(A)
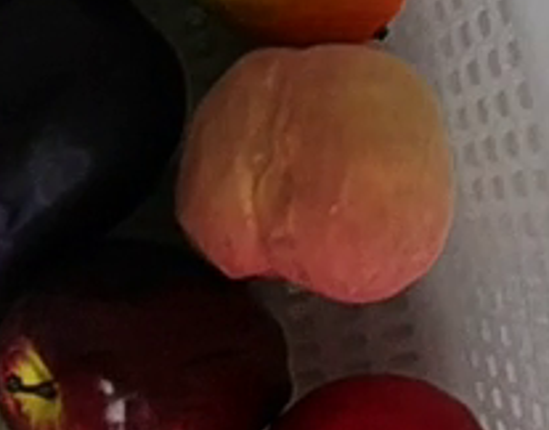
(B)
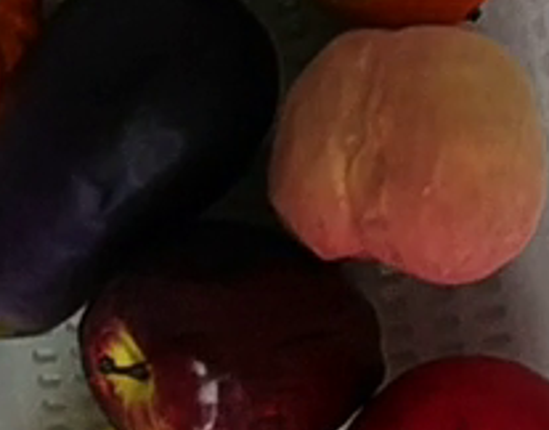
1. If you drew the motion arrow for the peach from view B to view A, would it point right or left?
left
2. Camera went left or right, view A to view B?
left
